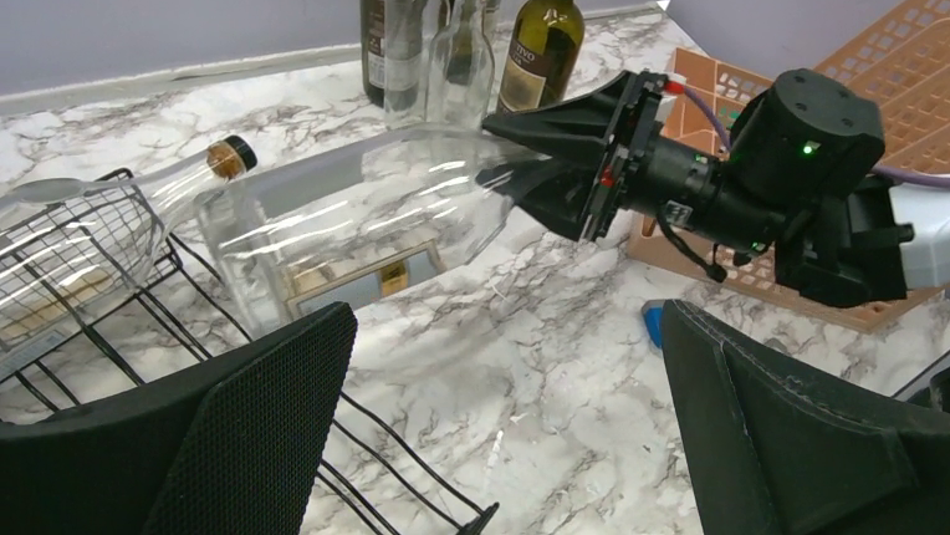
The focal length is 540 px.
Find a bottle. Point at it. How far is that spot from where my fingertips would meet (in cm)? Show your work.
Where the fingertips would meet: pixel (505, 312), depth ≈ 14.9 cm
Bottle: pixel (551, 26), depth ≈ 53.8 cm
Forward = object depth - fingertip depth = 53.8 - 14.9 = 38.9 cm
Right of the fingertips ≈ 2.7 cm
Down from the fingertips ≈ -23.6 cm
Straight-line distance = √(forward² + right² + down²) = √(38.9² + 2.7² + (-23.6)²) = 45.6 cm
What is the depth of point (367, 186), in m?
0.311
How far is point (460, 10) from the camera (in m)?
0.470
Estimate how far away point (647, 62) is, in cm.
89.0
